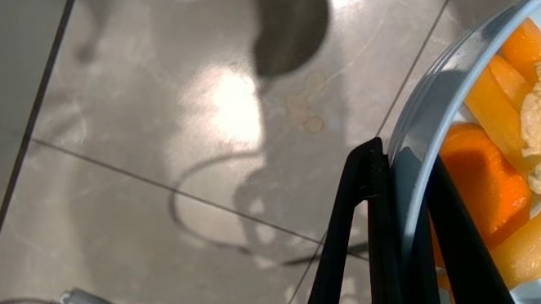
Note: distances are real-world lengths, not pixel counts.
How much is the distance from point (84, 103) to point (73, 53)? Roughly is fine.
6 cm
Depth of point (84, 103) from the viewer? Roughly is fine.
64 cm
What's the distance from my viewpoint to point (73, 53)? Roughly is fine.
62 cm
